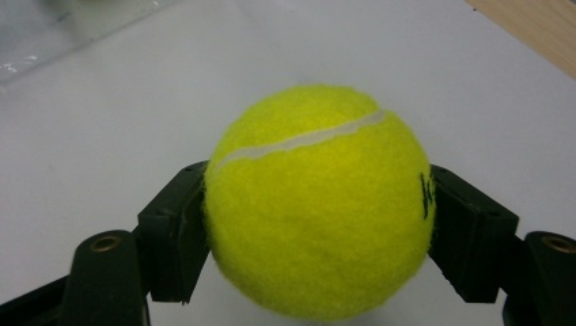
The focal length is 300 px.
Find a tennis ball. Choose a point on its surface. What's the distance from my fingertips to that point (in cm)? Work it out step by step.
Where the fingertips would meet: at (310, 179), depth ≈ 11.2 cm
Tennis ball: at (321, 207), depth ≈ 6.3 cm
Ahead = object depth - fingertip depth = 6.3 - 11.2 = -4.9 cm
Right of the fingertips ≈ -0.2 cm
Down from the fingertips ≈ 0.3 cm
Distance = √(ahead² + right² + down²) = √((-4.9)² + (-0.2)² + 0.3²) = 4.9 cm
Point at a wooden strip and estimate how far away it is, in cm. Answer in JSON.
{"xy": [538, 21], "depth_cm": 23.7}
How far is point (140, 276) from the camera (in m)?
0.057
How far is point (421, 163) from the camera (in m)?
0.075
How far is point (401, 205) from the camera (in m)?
0.067
